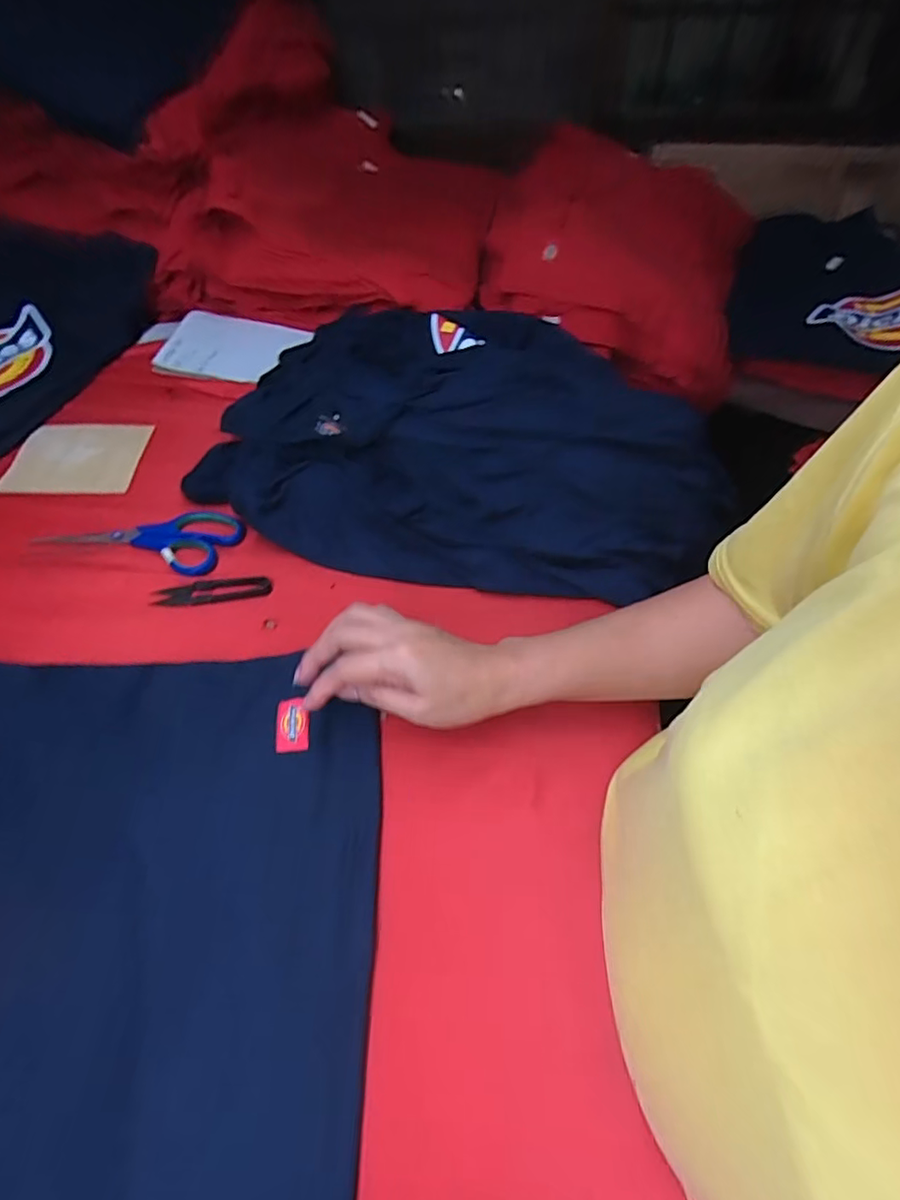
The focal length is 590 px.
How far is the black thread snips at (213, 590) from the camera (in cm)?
50.7
